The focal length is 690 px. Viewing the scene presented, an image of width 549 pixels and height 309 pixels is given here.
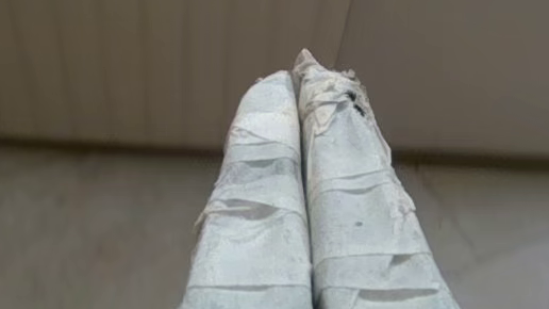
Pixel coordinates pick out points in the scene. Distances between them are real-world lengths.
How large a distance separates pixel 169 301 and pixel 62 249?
14.6cm

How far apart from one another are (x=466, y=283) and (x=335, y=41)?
34.2 cm

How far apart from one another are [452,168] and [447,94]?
15.0 cm

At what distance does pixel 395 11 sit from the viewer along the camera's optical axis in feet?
2.372

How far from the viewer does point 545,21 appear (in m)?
0.740

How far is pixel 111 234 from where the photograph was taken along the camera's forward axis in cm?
83.1

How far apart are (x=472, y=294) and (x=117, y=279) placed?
422 millimetres

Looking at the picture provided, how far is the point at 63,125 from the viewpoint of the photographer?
83.9 centimetres

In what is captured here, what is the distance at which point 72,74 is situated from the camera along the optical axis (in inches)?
30.08

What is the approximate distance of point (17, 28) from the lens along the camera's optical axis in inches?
27.93

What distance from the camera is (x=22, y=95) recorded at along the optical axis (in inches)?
31.30

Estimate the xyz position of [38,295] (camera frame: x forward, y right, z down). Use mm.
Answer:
(773, -268, 160)

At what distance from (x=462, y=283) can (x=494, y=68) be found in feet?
0.853

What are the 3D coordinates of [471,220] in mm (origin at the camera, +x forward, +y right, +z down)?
(897, 253, 84)

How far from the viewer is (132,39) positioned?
2.375 ft

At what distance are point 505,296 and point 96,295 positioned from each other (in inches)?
19.09

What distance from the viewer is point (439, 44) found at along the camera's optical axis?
29.95 inches

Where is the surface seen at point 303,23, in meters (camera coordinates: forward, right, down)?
(0.711, 0.030, -0.136)
